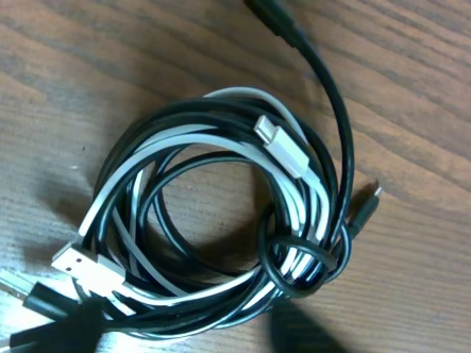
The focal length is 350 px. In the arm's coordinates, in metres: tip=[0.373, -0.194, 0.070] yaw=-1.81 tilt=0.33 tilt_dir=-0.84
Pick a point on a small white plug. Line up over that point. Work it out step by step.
Small white plug: pixel (281, 145)
Going straight down, the gripper lands at: (155, 230)
Gap right in the picture ≈ 0.036 m
Gap up in the picture ≈ 0.045 m
Picture right, in the arm's axes = (cos(yaw), sin(yaw)) = (cos(-1.81), sin(-1.81)) = (-0.237, -0.972)
Picture up, in the arm's axes = (-sin(yaw), cos(yaw)) = (0.972, -0.237)
Move = gap right × picture right + gap up × picture up = 0.036 × (-0.237, -0.972) + 0.045 × (0.972, -0.237) = (0.035, -0.046) m
Target = tip + move = (0.373, -0.194) + (0.035, -0.046) = (0.408, -0.240) m
Length of the move = √(0.035² + (-0.046)²) = 0.058 m
Lined up before the move (within 0.02 m)? 0.058 ≥ 0.02, so no
